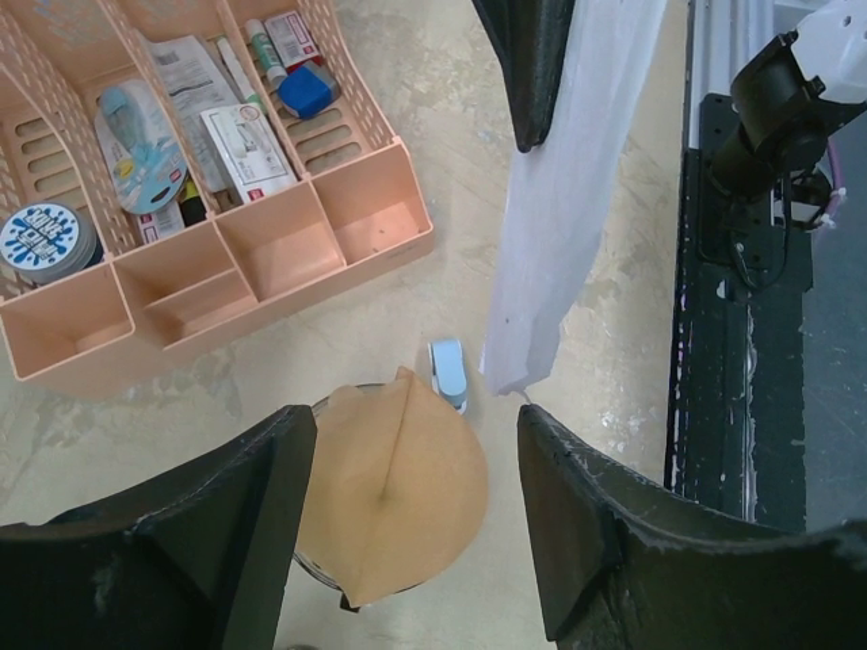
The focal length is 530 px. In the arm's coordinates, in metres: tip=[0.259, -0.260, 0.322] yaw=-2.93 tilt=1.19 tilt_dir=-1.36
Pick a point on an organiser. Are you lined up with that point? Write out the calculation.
Organiser: at (88, 335)
Going straight down, the gripper lands at: (422, 475)
Offset right in the picture ≈ -0.293 m
Offset up in the picture ≈ 0.129 m
Picture right, in the arm's axes = (cos(yaw), sin(yaw)) = (cos(-2.93), sin(-2.93)) = (-0.978, -0.210)
Picture up, in the arm's axes = (-sin(yaw), cos(yaw)) = (0.210, -0.978)
Move = offset right × picture right + offset up × picture up = -0.293 × (-0.978, -0.210) + 0.129 × (0.210, -0.978) = (0.314, -0.065) m
Goal = tip + move = (0.259, -0.260) + (0.314, -0.065) = (0.573, -0.325) m
Distance to move = √(0.314² + (-0.065)²) = 0.321 m
Lined up (within 0.02 m)? 0.321 ≥ 0.02, so no
